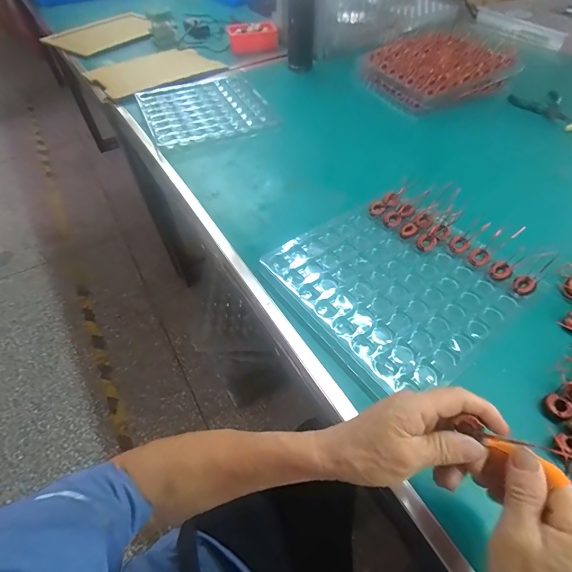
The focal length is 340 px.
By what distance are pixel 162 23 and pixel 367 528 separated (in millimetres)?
1673

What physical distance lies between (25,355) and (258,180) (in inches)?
42.51

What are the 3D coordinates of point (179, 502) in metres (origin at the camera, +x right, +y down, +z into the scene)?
(-0.101, 0.205, 0.319)

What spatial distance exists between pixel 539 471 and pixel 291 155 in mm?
640

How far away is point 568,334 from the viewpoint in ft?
1.37

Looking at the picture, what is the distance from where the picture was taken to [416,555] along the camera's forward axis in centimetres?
78.3

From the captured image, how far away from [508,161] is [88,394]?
1294 millimetres

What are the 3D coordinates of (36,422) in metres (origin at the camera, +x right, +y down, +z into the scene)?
(-0.768, 0.421, 1.042)

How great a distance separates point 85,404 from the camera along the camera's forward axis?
3.511 ft

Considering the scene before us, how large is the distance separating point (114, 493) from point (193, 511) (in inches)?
3.17

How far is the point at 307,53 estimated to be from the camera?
999 mm

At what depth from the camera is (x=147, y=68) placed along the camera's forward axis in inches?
40.35

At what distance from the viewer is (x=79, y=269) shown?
56.17 inches

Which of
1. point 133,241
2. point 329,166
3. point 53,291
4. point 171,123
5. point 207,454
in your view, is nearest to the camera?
point 207,454

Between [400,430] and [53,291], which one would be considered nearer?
[400,430]

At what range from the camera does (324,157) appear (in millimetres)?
708

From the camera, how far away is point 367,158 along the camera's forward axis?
2.322 feet

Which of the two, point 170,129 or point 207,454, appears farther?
point 170,129

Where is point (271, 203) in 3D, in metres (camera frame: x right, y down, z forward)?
(-0.025, -0.146, 0.602)

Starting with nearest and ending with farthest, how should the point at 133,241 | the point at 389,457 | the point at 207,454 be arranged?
the point at 389,457, the point at 207,454, the point at 133,241

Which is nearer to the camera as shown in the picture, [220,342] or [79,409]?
[220,342]

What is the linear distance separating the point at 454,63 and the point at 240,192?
2.094ft

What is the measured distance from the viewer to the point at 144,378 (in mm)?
1127
